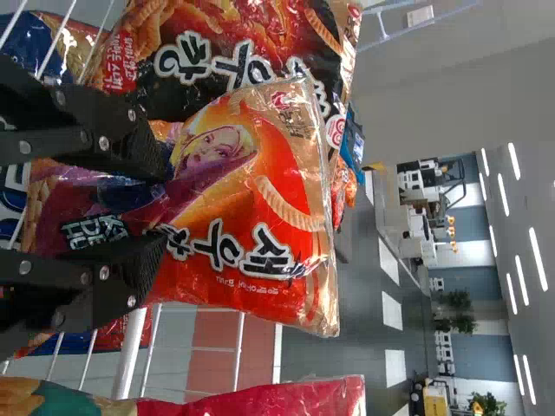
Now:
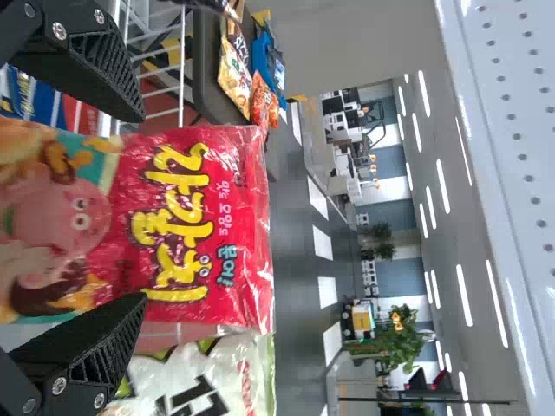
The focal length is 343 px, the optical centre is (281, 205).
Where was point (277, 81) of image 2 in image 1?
[355, 157]
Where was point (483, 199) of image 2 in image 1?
out of view
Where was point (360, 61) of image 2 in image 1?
[446, 132]
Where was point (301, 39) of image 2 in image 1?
[382, 110]
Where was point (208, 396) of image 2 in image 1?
out of view
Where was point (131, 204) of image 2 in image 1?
out of view
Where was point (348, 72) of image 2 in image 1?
[432, 142]
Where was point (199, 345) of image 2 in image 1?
out of view
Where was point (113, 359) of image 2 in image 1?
on the gripper
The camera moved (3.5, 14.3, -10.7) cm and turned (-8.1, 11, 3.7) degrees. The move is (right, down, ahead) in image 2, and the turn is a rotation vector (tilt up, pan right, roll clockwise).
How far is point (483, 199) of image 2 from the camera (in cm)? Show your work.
Same point in image 1: out of view, so can't triangulate
Estimated depth ≈ 23.7 cm
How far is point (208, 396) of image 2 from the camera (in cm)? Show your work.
Same point in image 1: out of view, so can't triangulate
Estimated depth ≈ 23.8 cm
